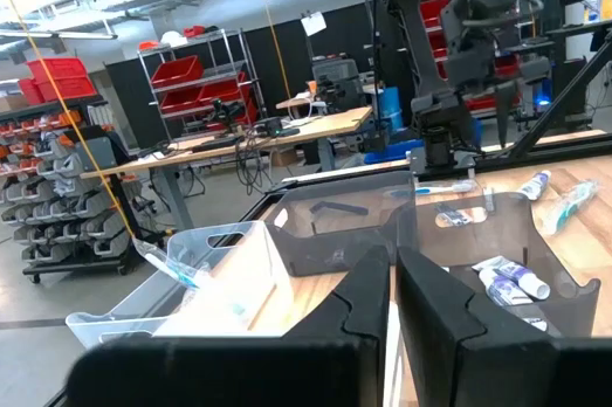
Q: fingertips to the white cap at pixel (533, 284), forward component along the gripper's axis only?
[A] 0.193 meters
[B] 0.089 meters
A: [A]
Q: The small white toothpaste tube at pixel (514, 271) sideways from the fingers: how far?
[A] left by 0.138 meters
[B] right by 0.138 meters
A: [B]
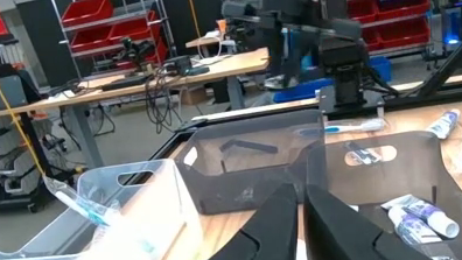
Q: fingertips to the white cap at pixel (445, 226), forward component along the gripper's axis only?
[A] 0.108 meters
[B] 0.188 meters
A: [B]
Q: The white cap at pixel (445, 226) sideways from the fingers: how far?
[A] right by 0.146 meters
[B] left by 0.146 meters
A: [A]
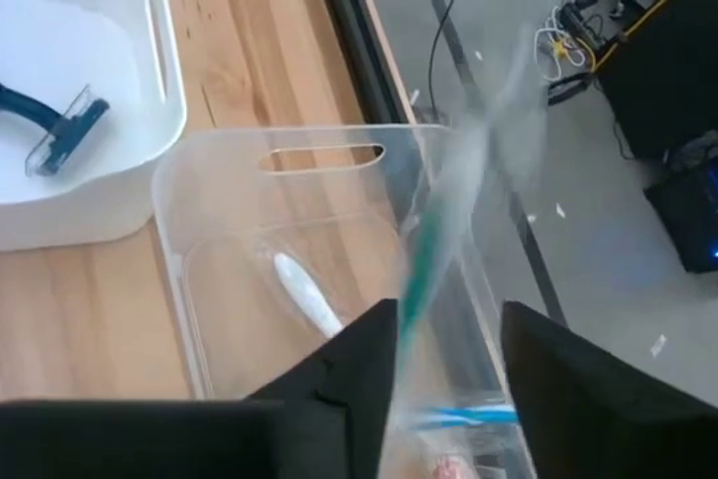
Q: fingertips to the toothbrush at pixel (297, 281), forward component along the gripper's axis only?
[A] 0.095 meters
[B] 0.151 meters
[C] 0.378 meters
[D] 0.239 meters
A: [A]
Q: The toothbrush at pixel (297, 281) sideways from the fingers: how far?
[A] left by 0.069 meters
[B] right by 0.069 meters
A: [A]
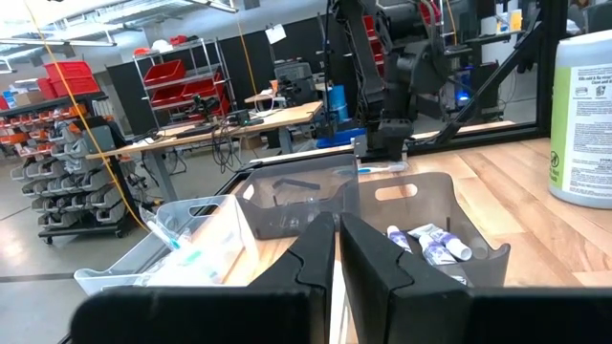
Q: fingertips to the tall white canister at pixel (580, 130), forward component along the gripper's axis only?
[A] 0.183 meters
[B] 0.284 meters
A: [B]
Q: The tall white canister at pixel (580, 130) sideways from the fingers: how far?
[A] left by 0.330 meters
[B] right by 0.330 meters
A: [B]
